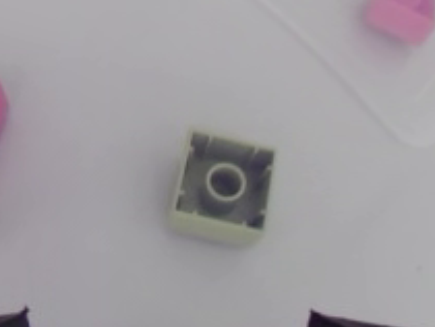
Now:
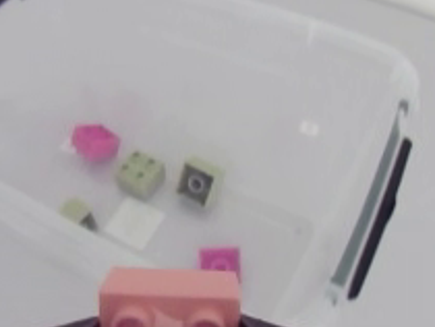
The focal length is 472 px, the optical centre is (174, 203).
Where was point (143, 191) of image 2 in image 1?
out of view
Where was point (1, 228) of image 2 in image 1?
out of view
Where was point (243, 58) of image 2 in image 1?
out of view
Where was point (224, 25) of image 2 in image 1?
out of view
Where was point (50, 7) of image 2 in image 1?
out of view
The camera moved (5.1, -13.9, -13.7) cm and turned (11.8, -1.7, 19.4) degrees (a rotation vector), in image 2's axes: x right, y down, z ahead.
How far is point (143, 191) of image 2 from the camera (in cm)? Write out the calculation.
Match in image 1: out of view, so can't triangulate
Depth by eye ≈ 40.0 cm
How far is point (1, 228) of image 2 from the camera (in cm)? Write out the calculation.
Match in image 1: out of view, so can't triangulate
Depth by eye ≈ 40.8 cm
